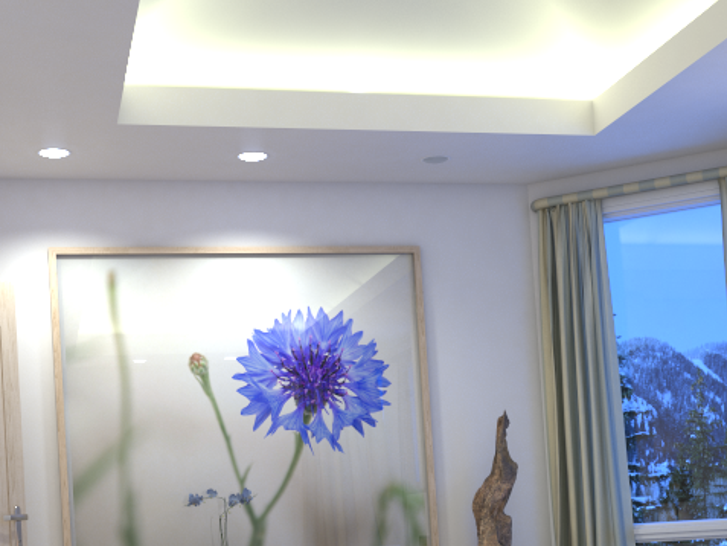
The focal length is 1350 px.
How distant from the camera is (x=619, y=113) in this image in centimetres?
562

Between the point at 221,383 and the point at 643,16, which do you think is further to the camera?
the point at 221,383

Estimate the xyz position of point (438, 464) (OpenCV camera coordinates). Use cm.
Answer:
(35, 90, 629)

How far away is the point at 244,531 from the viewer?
601 cm

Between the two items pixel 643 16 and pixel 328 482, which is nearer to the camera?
pixel 643 16

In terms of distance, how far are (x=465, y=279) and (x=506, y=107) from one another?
3.33ft

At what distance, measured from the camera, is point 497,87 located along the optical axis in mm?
5912

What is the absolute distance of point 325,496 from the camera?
6129mm

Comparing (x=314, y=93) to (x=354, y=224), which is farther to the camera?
(x=354, y=224)

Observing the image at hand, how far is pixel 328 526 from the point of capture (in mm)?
6104

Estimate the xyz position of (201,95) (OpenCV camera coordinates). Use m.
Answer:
(-0.63, -0.68, 5.50)

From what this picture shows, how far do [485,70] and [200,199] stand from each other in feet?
4.67

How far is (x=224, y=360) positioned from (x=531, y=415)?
1487 mm

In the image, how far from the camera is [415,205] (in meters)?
6.51

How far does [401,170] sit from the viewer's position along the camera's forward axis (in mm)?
6274

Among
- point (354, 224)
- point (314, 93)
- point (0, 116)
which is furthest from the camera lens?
point (354, 224)

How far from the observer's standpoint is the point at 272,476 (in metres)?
6.09

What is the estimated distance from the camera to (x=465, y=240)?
6.53 m

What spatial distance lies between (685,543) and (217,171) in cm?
270

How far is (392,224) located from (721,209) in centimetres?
152

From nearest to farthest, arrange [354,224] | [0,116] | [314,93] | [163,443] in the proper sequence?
[0,116]
[314,93]
[163,443]
[354,224]

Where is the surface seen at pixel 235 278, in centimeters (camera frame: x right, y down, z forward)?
(-58, 3, 623)

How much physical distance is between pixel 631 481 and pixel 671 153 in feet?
5.01
